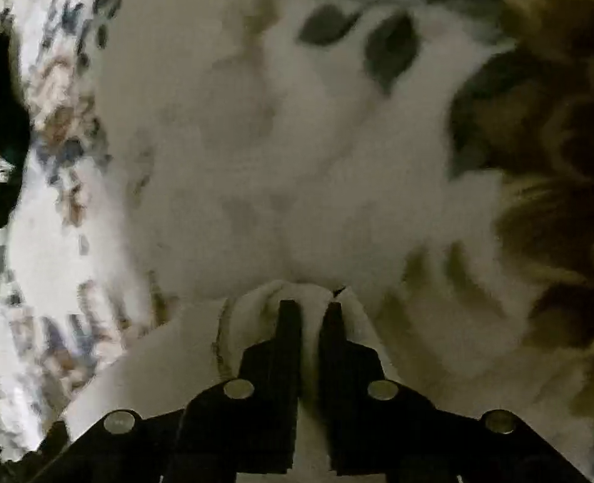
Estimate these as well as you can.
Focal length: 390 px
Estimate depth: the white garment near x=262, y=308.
Around 0.145 m.

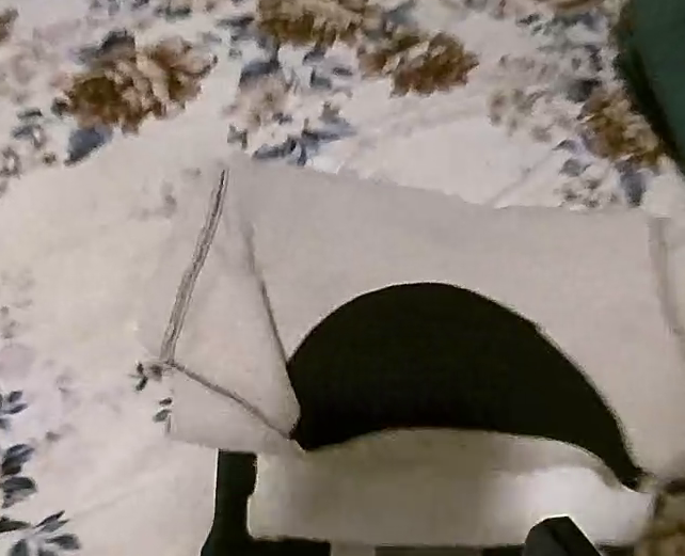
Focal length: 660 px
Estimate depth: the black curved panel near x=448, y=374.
Around 0.282 m.

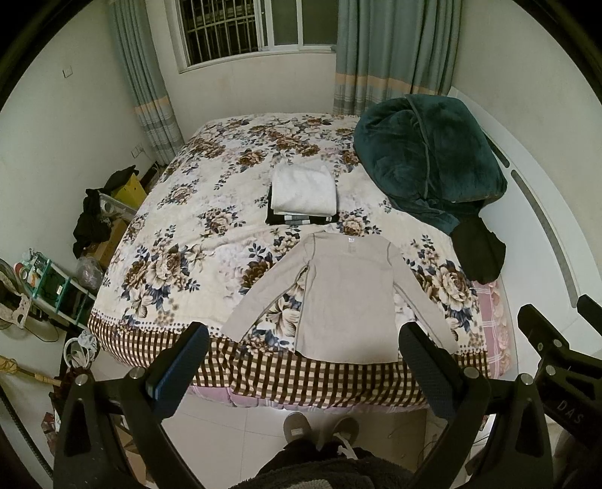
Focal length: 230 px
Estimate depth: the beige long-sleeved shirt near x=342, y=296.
Around 0.676 m.

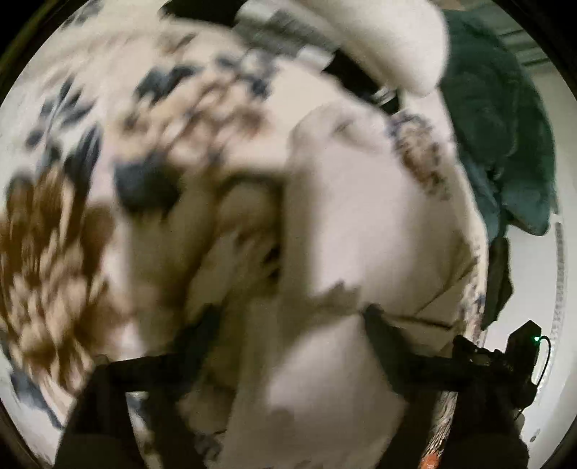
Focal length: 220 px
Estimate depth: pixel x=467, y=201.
Around 0.319 m.

